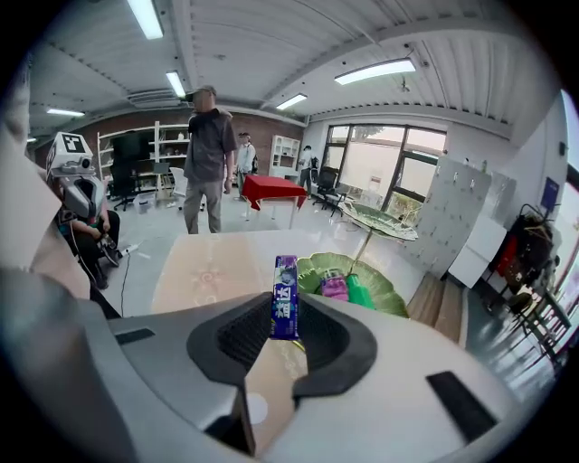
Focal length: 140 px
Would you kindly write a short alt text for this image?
A wrist-camera view of a gripper with a small purple packet between its jaws, in a bright workshop-like room with people in the background.
Can you measure the purple gum stick at (285, 291) to point (409, 256)? Roughly is fine.
3.0 m.
Report the depth value at point (351, 146). Roughly is fine.
3.5 m.
Who's closer to the camera, point (397, 273) or the purple gum stick at (285, 291)?
The purple gum stick at (285, 291).
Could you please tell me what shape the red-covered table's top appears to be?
The top of the red-covered table looks roughly rectangular.
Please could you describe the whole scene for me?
This is a wide-angle view from a gripper, with a purple packet at its jaws and a green leaf-like dish holding colourful items just beyond. Behind the table is a bright room with large windows, shelves, chairs and a red-covered table. Several people are in the room, including one standing in a dark shirt and light trousers.
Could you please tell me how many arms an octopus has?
An octopus has eight arms.
